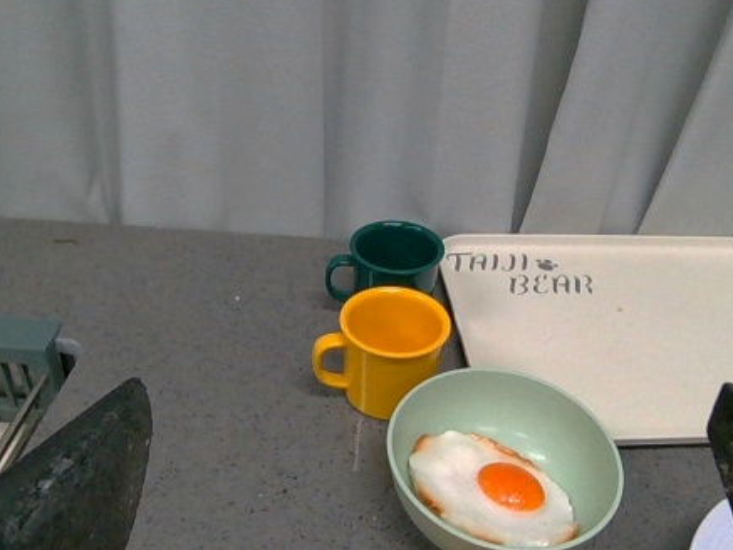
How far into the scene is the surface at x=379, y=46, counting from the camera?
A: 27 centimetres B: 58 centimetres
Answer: B
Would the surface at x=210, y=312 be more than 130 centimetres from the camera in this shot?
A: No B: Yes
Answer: A
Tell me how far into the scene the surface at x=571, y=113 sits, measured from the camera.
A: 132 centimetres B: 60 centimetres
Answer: B
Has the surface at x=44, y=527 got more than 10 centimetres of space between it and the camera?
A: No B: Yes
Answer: A
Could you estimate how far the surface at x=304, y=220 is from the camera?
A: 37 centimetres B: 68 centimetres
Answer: B
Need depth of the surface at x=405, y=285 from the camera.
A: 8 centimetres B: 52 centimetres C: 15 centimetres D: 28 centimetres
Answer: B
